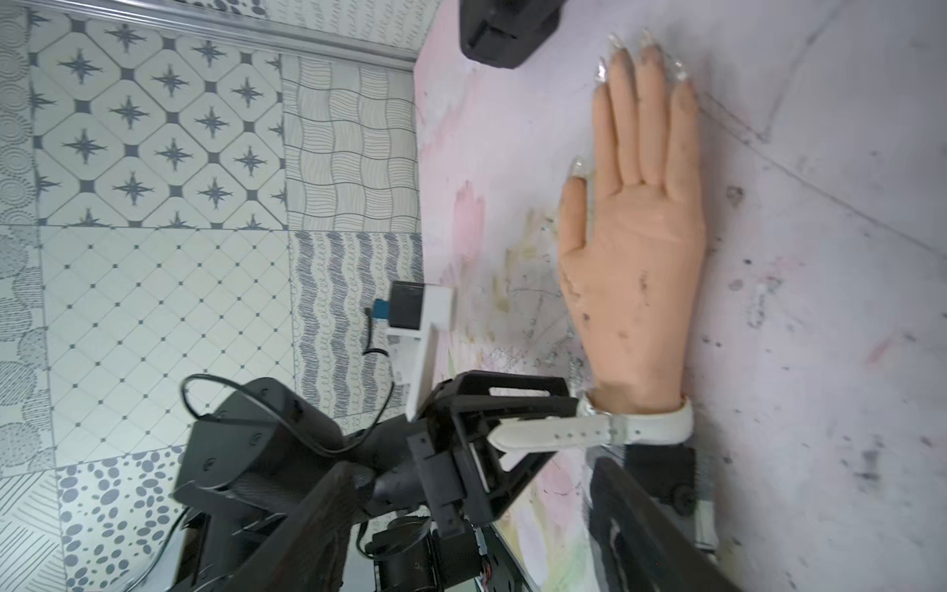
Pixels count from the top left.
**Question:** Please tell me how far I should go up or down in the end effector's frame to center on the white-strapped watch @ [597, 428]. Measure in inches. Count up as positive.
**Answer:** -1.8

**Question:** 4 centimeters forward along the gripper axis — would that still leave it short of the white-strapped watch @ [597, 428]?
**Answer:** yep

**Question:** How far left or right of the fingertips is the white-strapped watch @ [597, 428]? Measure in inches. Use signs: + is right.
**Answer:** 2.5

